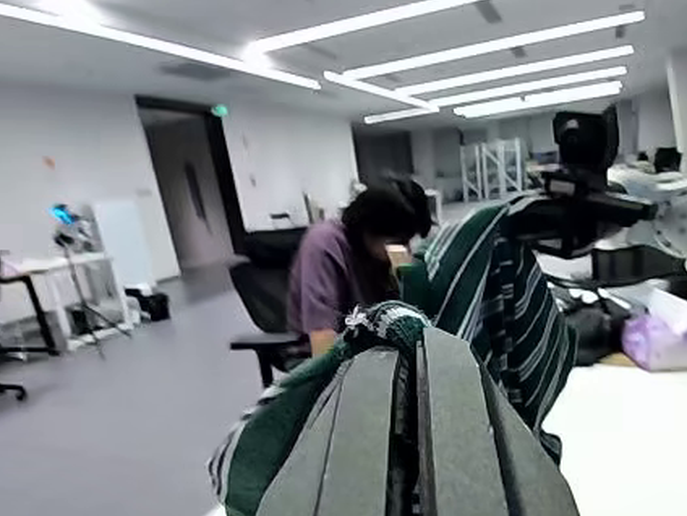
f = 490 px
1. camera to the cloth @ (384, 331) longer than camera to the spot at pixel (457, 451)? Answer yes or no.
Yes.
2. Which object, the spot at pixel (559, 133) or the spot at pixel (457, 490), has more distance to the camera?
Of the two, the spot at pixel (559, 133) and the spot at pixel (457, 490), the farther is the spot at pixel (559, 133).
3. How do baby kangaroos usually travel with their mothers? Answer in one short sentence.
They ride in their mother's pouch.
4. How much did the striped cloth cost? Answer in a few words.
Can't tell from the photo.
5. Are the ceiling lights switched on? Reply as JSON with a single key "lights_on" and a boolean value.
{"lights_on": true}
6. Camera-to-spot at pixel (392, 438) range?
The depth of the spot at pixel (392, 438) is 6.6 cm.
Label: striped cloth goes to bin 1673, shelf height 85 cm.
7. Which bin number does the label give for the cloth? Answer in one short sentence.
The label gives bin 1673.
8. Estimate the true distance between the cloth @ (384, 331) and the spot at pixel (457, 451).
The direct distance between the cloth @ (384, 331) and the spot at pixel (457, 451) works out to 3.8 cm.
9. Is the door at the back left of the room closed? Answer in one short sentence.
No, the doorway is open.
